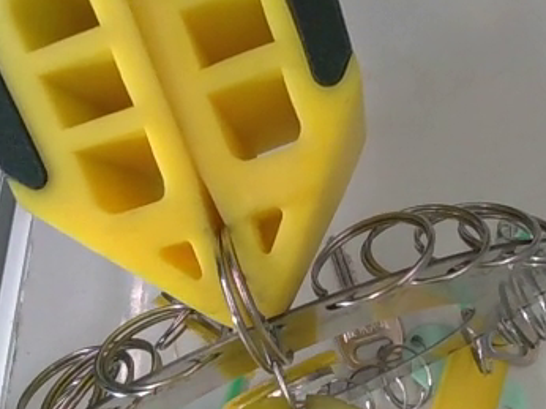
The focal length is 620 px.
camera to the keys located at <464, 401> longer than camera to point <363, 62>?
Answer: no
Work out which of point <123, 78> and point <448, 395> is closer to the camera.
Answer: point <123, 78>
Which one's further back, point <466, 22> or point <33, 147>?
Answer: point <466, 22>
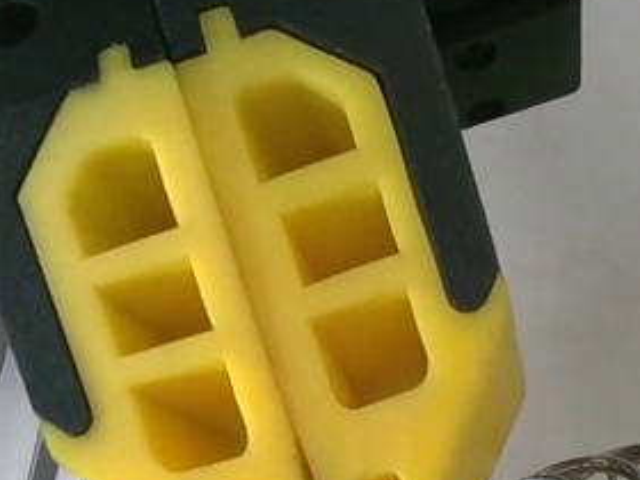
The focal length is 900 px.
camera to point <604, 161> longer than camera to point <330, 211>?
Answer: yes
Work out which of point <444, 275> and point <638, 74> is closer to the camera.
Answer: point <444, 275>
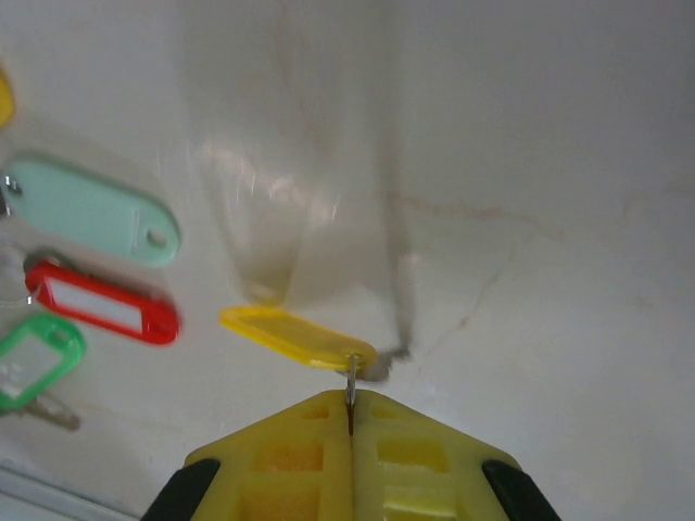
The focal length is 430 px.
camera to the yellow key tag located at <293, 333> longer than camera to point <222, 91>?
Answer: yes
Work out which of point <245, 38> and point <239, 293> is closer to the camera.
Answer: point <245, 38>
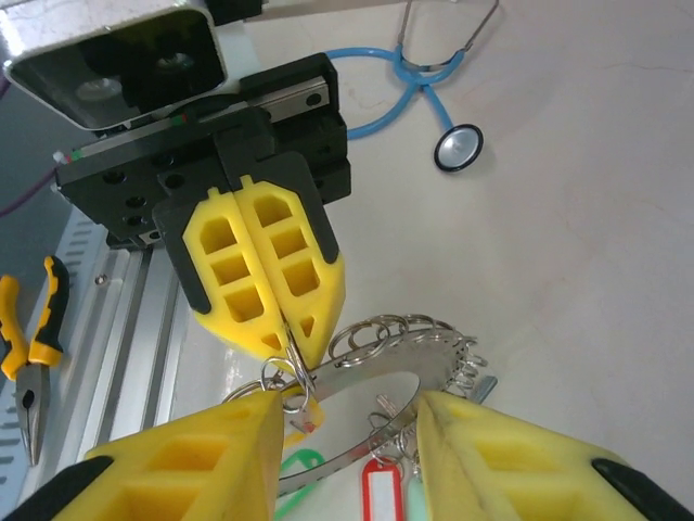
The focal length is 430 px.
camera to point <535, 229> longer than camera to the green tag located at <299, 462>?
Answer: yes
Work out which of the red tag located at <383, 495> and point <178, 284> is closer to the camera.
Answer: the red tag located at <383, 495>
